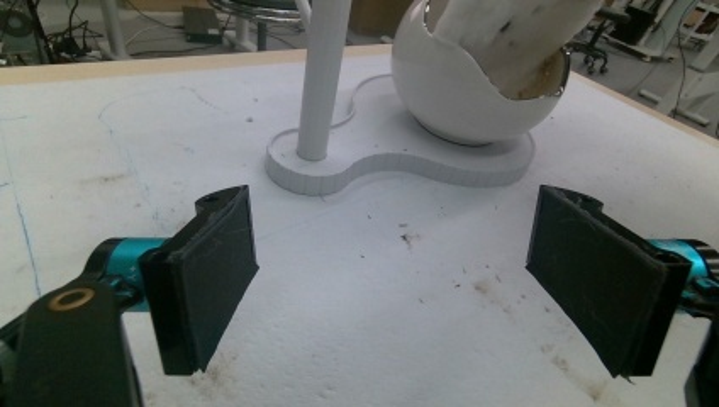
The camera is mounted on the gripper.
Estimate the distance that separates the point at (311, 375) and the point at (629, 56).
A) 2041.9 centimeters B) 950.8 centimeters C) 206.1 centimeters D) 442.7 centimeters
D)
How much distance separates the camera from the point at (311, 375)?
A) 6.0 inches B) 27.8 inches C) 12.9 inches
A)
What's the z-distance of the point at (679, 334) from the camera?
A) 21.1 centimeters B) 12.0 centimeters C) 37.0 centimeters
A)
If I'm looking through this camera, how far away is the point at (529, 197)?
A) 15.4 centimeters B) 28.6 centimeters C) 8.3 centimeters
B)
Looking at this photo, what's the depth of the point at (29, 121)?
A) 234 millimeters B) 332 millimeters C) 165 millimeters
A)
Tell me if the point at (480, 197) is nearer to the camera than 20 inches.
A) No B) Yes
B)
